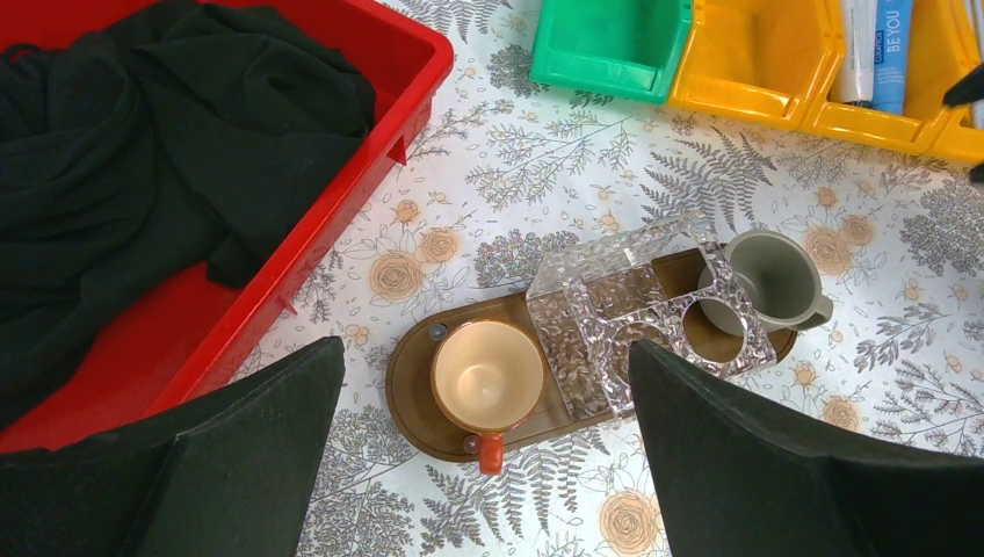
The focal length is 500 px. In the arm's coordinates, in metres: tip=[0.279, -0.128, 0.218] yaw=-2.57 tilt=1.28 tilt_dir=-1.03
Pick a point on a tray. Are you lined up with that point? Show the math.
Tray: pixel (432, 434)
Spot straight below the gripper: (466, 413)
Gap right in the image ≈ -0.019 m
Gap up in the image ≈ -0.006 m
Image right, in the arm's axes = (cos(yaw), sin(yaw)) = (cos(-2.57), sin(-2.57)) = (-0.841, -0.541)
Image up, in the arm's axes = (-sin(yaw), cos(yaw)) = (0.541, -0.841)
Move = gap right * image right + gap up * image up = -0.019 * (-0.841, -0.541) + (-0.006) * (0.541, -0.841) = (0.013, 0.015) m
New position = tip + move = (0.279, -0.128) + (0.013, 0.015) = (0.292, -0.113) m
Distance to move = sqrt(0.013^2 + 0.015^2) = 0.01985 m
Lined up (within 0.02 m)? 0.01985 < 0.02, so yes
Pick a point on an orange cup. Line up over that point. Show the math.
Orange cup: pixel (490, 362)
Spot straight below the gripper: (466, 413)
Gap right in the image ≈ 0.013 m
Gap up in the image ≈ 0.029 m
Image right, in the arm's axes = (cos(yaw), sin(yaw)) = (cos(-2.57), sin(-2.57)) = (-0.841, -0.541)
Image up, in the arm's axes = (-sin(yaw), cos(yaw)) = (0.541, -0.841)
Move = gap right * image right + gap up * image up = 0.013 * (-0.841, -0.541) + 0.029 * (0.541, -0.841) = (0.005, -0.031) m
New position = tip + move = (0.279, -0.128) + (0.005, -0.031) = (0.284, -0.159) m
Distance to move = sqrt(0.005^2 + (-0.031)^2) = 0.031 m
Lined up to begin with (within 0.02 m)? 0.031 >= 0.02, so no
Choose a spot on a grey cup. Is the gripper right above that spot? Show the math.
Grey cup: pixel (776, 275)
Spot straight below the gripper: (466, 413)
Gap right in the image ≈ 0.217 m
Gap up in the image ≈ 0.101 m
Image right, in the arm's axes = (cos(yaw), sin(yaw)) = (cos(-2.57), sin(-2.57)) = (-0.841, -0.541)
Image up, in the arm's axes = (-sin(yaw), cos(yaw)) = (0.541, -0.841)
Move = gap right * image right + gap up * image up = 0.217 * (-0.841, -0.541) + 0.101 * (0.541, -0.841) = (-0.128, -0.202) m
New position = tip + move = (0.279, -0.128) + (-0.128, -0.202) = (0.151, -0.330) m
Distance to move = sqrt((-0.128)^2 + (-0.202)^2) = 0.239 m
Lined up (within 0.02 m)? 0.239 >= 0.02, so no
